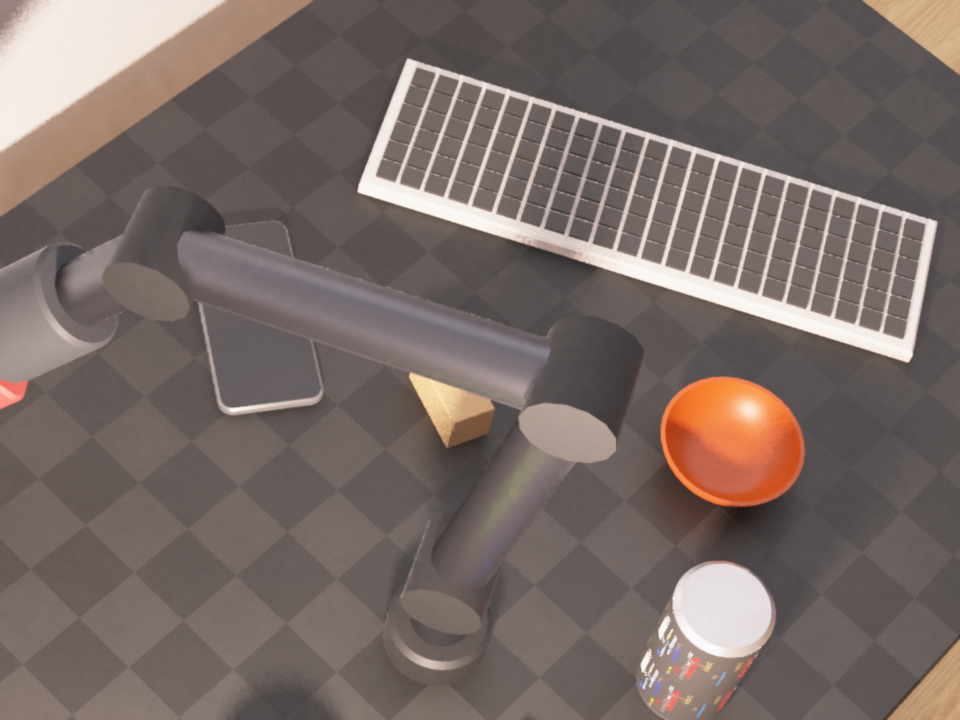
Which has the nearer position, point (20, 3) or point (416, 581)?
point (416, 581)

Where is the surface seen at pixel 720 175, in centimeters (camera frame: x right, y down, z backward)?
(18.6, -14.3, -162.5)

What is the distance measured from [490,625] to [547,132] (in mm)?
431

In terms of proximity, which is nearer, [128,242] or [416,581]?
[128,242]

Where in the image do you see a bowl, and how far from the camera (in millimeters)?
(732, 442), 1516 millimeters

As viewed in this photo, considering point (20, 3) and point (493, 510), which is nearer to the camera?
point (493, 510)

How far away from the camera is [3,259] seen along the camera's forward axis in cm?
151.2

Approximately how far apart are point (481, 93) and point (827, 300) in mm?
313

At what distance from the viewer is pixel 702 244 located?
62.52 inches

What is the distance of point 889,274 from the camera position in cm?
159.9

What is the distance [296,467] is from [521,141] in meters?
0.33

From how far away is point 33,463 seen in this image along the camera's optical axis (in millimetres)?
1431

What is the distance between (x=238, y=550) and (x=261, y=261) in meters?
0.32

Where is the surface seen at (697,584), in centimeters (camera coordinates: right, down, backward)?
(13.7, 14.1, -131.8)

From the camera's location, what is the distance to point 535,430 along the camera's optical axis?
3.596ft

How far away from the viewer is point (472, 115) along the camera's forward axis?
5.317ft

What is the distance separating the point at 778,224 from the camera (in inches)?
63.47

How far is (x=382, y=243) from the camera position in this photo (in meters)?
1.57
